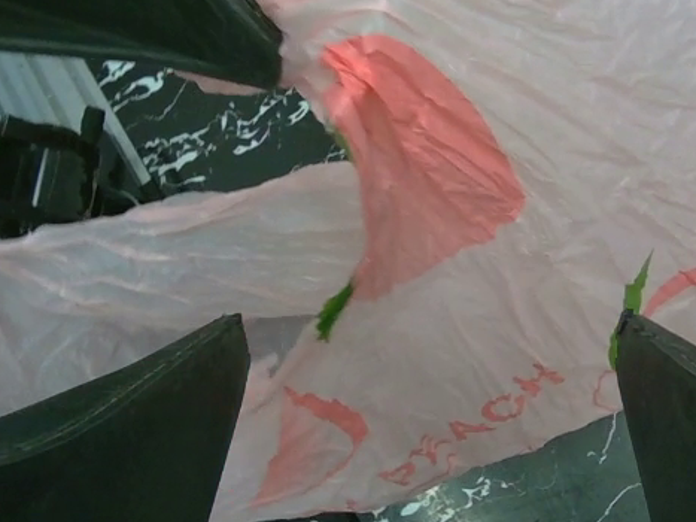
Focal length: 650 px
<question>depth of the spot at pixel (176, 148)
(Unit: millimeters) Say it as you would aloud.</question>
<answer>Five hundred eighty millimetres.</answer>
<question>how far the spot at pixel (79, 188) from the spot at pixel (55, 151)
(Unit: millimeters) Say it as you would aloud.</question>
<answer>Twenty-eight millimetres.</answer>
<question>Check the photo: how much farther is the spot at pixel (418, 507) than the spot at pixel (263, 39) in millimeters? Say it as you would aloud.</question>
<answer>Three hundred five millimetres.</answer>
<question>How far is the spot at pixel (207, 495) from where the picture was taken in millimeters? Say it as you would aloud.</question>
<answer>One hundred thirty millimetres.</answer>
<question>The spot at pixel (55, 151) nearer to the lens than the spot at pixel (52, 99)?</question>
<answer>Yes.</answer>
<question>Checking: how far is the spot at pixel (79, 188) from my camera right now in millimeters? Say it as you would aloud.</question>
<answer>Four hundred sixty-three millimetres.</answer>
